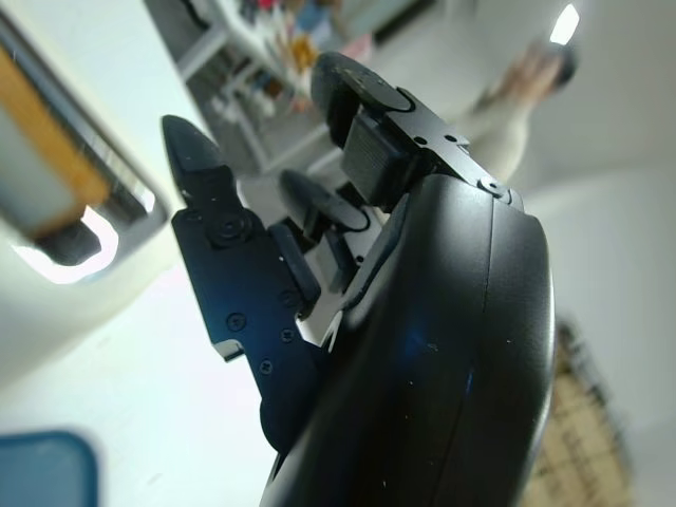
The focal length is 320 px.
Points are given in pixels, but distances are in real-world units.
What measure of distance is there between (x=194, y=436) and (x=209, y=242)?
35.6 cm

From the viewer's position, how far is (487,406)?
0.171 ft

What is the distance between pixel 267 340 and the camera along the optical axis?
6.9 cm

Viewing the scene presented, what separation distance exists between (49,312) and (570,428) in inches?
114.94

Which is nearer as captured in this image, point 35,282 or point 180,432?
point 35,282

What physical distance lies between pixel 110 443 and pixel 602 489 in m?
3.131

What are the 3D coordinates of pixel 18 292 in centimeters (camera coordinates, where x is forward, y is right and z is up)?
(12.0, -11.9, -1.7)

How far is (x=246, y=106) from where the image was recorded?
251.8cm

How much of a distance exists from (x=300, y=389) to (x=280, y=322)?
1.5 centimetres

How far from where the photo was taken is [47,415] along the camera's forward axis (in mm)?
236

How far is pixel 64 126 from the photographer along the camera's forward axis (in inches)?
7.02

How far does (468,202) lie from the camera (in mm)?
72

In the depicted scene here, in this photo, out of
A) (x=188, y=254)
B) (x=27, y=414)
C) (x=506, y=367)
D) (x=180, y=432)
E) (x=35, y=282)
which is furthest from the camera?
(x=180, y=432)

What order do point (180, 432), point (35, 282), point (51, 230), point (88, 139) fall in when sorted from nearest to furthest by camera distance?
1. point (35, 282)
2. point (51, 230)
3. point (88, 139)
4. point (180, 432)

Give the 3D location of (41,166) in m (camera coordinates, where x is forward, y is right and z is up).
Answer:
(0.153, -0.140, 0.040)

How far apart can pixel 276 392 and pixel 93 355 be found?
311mm

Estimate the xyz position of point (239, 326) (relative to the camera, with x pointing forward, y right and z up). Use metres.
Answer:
(0.070, -0.019, -0.017)

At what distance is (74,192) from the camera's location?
164mm

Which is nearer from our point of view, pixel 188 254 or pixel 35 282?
pixel 188 254

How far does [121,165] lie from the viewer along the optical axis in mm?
198

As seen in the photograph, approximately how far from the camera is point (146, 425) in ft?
0.992

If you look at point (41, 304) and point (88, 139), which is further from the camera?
point (88, 139)

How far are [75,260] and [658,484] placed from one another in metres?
3.915
